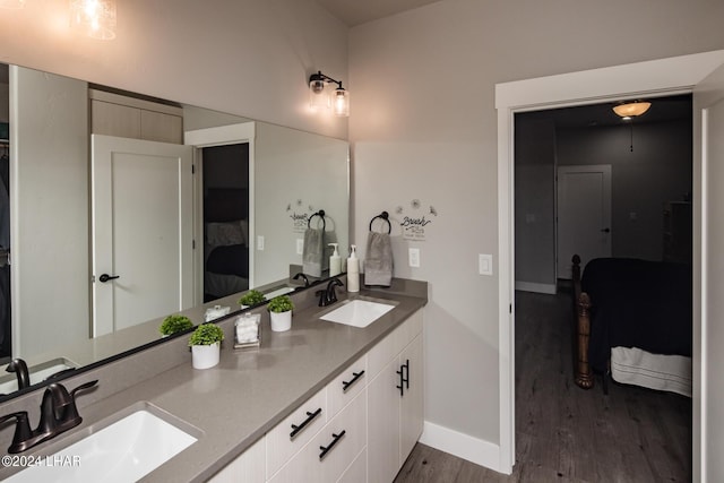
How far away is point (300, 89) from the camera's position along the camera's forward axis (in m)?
2.15

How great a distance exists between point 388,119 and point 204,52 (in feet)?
3.72

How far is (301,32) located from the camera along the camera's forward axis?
6.95ft

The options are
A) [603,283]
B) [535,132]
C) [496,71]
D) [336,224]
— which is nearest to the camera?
[496,71]

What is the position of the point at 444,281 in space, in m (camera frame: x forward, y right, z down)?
(2.27, 0.48, 0.23)

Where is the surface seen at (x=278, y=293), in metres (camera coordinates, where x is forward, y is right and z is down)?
(1.98, -0.43, 0.27)

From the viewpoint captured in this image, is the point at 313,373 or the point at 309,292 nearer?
the point at 313,373

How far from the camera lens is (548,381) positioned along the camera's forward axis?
316 cm

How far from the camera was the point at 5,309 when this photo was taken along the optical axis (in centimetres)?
104

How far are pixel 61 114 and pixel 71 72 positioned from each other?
0.49ft

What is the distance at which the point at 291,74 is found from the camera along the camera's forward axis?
6.81 feet

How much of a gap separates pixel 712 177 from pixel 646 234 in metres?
5.46

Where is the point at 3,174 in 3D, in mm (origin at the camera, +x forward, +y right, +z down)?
(1009, -935, -174)

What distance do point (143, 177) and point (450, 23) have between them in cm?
179

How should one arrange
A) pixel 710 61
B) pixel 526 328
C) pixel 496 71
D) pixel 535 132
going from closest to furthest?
1. pixel 710 61
2. pixel 496 71
3. pixel 526 328
4. pixel 535 132

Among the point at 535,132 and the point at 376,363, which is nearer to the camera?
the point at 376,363

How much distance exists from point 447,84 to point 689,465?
8.19ft

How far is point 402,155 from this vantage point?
2.34m

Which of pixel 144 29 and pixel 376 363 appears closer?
pixel 144 29

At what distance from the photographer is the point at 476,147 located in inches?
83.0

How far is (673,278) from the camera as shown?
3.30 meters

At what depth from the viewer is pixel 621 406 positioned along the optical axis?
2775 millimetres

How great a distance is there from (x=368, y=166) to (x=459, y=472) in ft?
6.08
